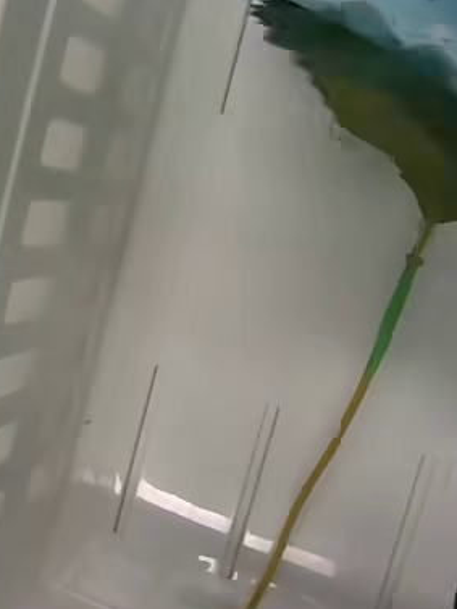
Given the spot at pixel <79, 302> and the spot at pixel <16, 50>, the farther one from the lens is the spot at pixel <79, 302>.
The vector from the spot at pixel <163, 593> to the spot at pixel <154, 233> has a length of 15 cm.
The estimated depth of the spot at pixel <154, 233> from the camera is 26 cm.
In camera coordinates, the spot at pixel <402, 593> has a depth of 25 cm.
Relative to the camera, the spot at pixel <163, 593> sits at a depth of 27 cm.
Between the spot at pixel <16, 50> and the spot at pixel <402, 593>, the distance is 23 cm.
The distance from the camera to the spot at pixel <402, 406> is 24 cm.
